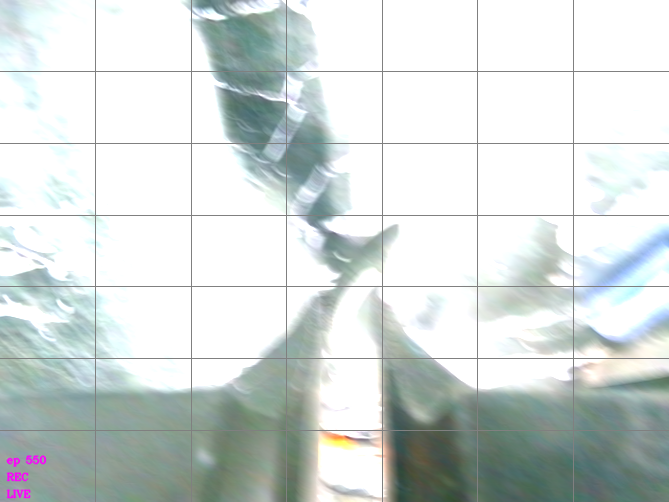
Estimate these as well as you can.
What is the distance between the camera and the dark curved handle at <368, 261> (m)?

0.134 m.

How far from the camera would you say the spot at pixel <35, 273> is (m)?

0.142 m.

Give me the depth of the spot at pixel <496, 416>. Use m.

0.032 m.

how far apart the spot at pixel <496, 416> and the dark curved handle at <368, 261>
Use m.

0.102 m.

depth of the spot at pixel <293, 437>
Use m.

0.054 m.

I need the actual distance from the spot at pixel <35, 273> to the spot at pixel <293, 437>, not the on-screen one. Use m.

0.124 m.

